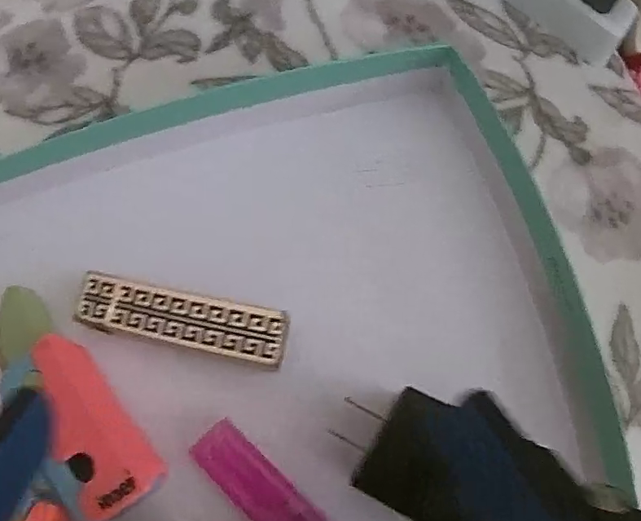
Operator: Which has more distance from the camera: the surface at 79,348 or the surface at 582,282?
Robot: I'd go with the surface at 582,282.
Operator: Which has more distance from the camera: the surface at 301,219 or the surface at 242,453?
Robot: I'd go with the surface at 301,219.
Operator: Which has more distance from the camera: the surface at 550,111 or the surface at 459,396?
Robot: I'd go with the surface at 550,111.
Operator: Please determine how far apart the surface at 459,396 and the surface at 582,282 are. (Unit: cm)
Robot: That's roughly 7.8cm.
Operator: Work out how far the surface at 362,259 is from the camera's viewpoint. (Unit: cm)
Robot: Somewhere near 20.0cm.
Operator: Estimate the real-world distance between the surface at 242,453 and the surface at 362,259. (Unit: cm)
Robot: About 8.8cm apart.
